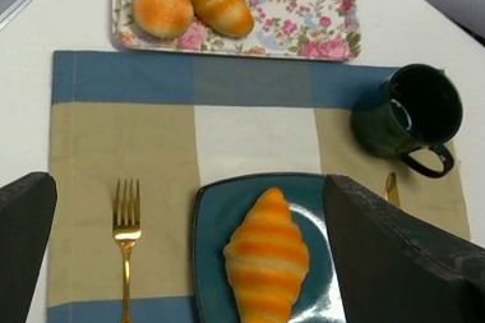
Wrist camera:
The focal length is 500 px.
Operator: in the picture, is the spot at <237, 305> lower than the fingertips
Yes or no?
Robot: Yes.
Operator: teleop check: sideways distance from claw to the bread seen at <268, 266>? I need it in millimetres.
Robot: Right: 63 millimetres.
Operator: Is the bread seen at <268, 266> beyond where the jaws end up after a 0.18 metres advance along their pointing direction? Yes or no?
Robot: No.
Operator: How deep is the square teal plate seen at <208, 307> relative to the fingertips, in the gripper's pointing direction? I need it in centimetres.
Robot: 9.0 centimetres.
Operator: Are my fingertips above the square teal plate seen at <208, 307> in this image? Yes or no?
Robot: Yes.
